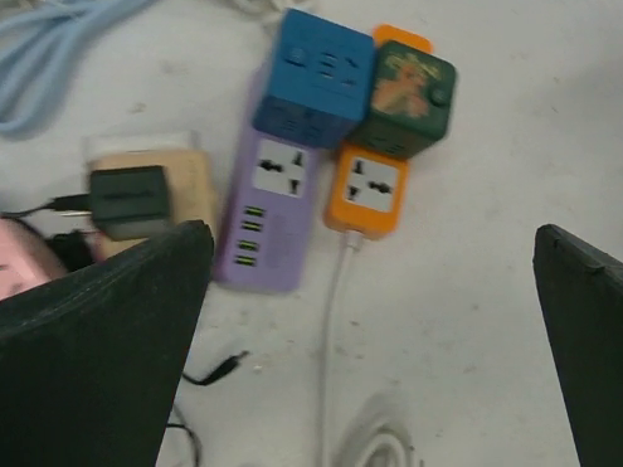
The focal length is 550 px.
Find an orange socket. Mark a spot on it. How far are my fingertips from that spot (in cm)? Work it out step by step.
Where the fingertips would meet: pixel (370, 233), depth ≈ 14.9 cm
Orange socket: pixel (371, 174), depth ≈ 38.2 cm
Forward = object depth − fingertip depth = 38.2 − 14.9 = 23.3 cm
Right of the fingertips ≈ -0.7 cm
Down from the fingertips ≈ -1.5 cm
Total distance = √(forward² + right² + down²) = √(23.3² + (-0.7)² + (-1.5)²) = 23.4 cm
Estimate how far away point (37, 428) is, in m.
0.077
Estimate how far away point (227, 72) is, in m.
0.403
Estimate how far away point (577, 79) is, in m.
0.501
